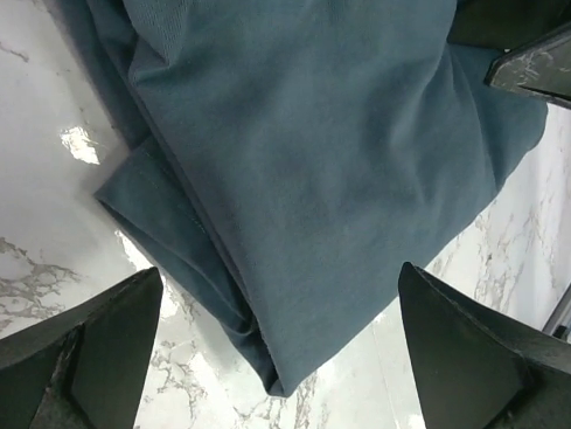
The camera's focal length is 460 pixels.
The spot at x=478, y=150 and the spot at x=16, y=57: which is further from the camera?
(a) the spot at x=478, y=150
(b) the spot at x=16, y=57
a
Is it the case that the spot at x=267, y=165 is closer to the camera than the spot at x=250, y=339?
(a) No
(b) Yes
b
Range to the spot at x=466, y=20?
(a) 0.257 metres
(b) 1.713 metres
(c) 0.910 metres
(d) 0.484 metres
a
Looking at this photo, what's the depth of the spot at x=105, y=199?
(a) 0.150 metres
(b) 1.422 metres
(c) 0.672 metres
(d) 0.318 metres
a
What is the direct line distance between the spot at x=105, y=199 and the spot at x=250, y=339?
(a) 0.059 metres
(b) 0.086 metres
b
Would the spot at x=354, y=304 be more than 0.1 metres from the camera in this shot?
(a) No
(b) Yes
b
